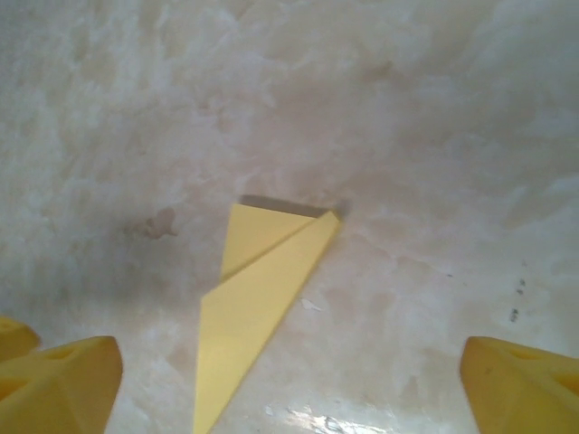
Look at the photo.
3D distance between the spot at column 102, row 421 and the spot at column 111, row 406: 0.2 inches
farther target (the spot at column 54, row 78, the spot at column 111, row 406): the spot at column 54, row 78
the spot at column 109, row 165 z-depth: 14.6 inches
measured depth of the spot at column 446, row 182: 7.5 inches
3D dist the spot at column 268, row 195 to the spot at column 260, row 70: 3.9 inches
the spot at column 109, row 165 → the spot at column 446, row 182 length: 12.9 inches
